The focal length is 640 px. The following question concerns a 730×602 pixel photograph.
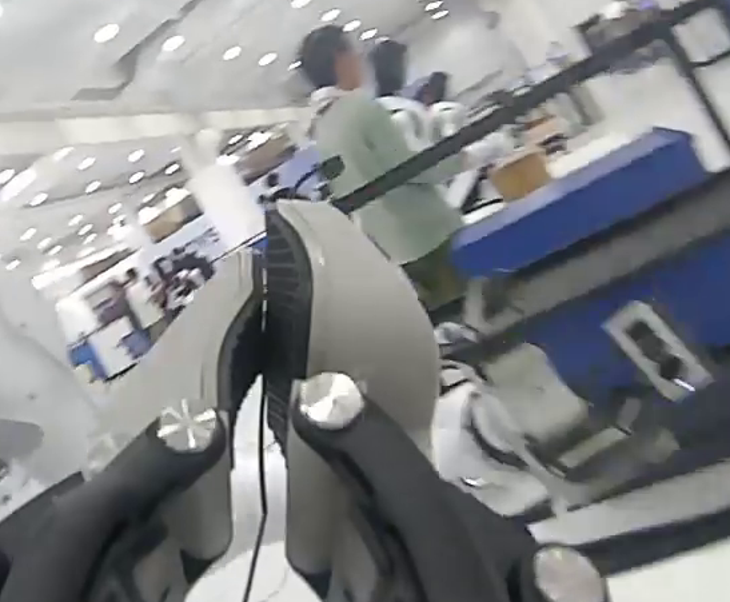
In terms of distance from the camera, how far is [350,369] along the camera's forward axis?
0.104 metres

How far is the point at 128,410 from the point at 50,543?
2.5 centimetres

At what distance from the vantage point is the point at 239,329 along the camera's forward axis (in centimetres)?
10.8

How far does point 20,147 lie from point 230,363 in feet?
21.166

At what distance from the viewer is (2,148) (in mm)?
5397

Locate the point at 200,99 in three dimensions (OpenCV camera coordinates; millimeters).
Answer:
(-1658, -2134, 6487)

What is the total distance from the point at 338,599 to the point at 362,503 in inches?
0.81

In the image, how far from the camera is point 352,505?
0.086 meters

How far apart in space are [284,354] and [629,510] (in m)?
1.520

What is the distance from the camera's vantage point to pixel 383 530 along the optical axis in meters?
0.080

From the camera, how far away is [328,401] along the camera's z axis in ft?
0.293

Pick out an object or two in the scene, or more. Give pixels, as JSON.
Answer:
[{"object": "thin black plastic zip tie", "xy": [264, 511]}]

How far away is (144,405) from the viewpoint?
9.2 cm

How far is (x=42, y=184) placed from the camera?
587.6 centimetres

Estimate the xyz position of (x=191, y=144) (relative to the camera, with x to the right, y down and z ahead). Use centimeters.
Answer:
(-171.6, -161.2, 635.3)
